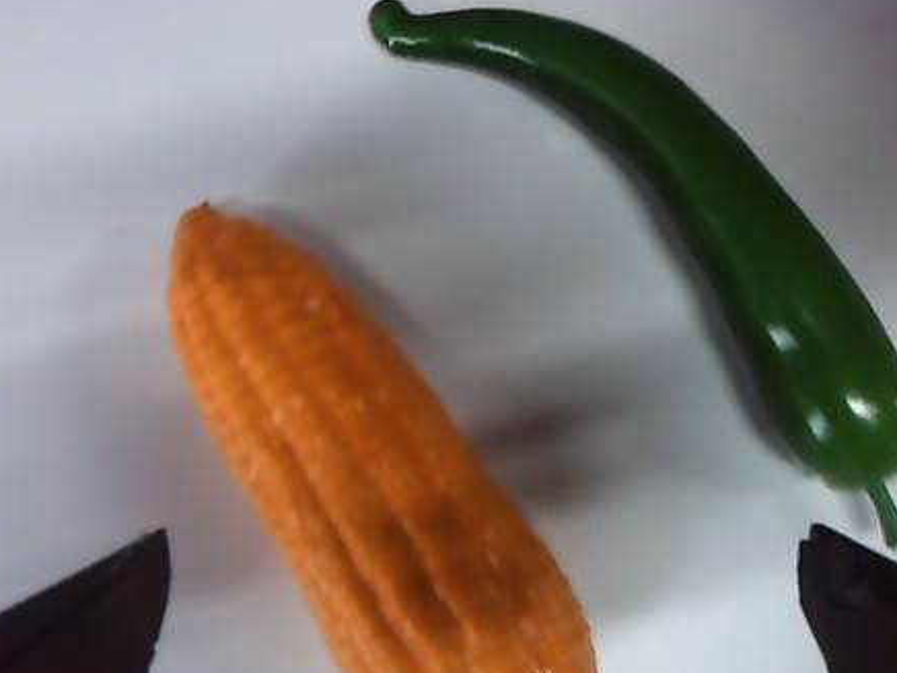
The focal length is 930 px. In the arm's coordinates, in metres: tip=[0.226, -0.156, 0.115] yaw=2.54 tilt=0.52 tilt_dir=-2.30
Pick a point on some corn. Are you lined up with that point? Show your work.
Corn: at (447, 612)
Where the gripper would land: (475, 552)
Gap right in the picture ≈ -0.005 m
Gap up in the picture ≈ -0.011 m
Picture right, in the arm's axes = (cos(yaw), sin(yaw)) = (cos(2.54), sin(2.54)) = (-0.824, 0.566)
Picture up, in the arm's axes = (-sin(yaw), cos(yaw)) = (-0.566, -0.824)
Move = gap right * picture right + gap up * picture up = -0.005 * (-0.824, 0.566) + (-0.011) * (-0.566, -0.824) = (0.010, 0.006) m
New position = tip + move = (0.226, -0.156) + (0.010, 0.006) = (0.236, -0.150) m
Distance to move = sqrt(0.010^2 + 0.006^2) = 0.012 m
Lined up (within 0.02 m)? 0.012 < 0.02, so yes
